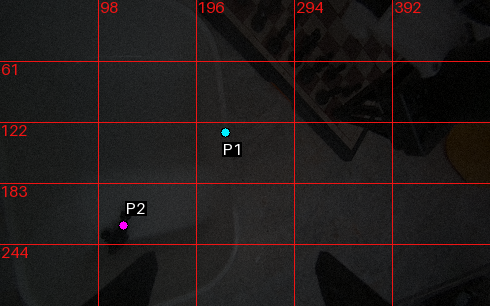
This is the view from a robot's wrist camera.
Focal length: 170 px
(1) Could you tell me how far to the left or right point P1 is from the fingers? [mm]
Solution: 8 millimeters left
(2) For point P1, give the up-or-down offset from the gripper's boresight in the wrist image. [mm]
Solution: 40 millimeters up
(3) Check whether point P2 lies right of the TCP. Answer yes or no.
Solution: no
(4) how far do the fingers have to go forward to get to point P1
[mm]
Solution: 91 millimeters
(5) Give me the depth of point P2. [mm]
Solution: 183 millimeters
